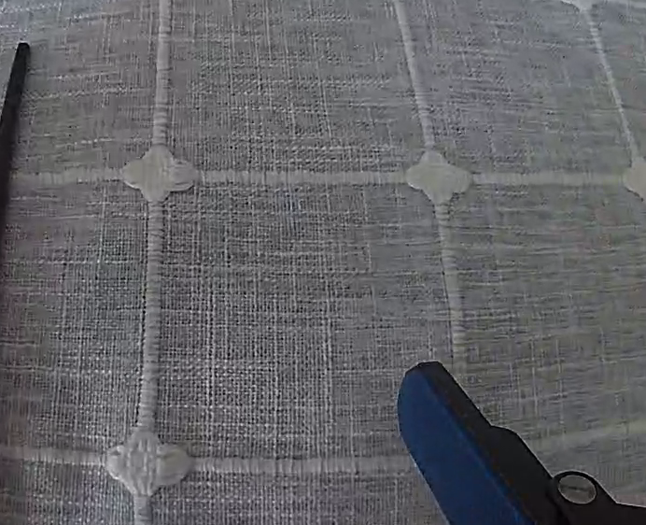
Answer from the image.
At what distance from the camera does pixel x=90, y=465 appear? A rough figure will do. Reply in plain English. The distance between the camera and pixel x=90, y=465 comes out to 11 cm.
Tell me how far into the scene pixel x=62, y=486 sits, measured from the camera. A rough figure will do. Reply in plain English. From the lens, pixel x=62, y=486 is about 11 cm away.
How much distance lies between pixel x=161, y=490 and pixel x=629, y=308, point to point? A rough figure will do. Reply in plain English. Measured point to point, pixel x=161, y=490 and pixel x=629, y=308 are 13 cm apart.
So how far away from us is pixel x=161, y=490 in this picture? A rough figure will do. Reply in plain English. The distance between the camera and pixel x=161, y=490 comes out to 11 cm.
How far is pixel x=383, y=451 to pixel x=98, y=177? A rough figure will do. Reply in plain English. Pixel x=98, y=177 lies at a distance from pixel x=383, y=451 of about 9 cm.
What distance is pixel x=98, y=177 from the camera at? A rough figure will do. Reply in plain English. The camera sees pixel x=98, y=177 at a depth of 13 cm.
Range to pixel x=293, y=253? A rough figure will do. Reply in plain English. The estimated depth of pixel x=293, y=253 from the camera is 14 cm.
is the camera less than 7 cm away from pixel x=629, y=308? no
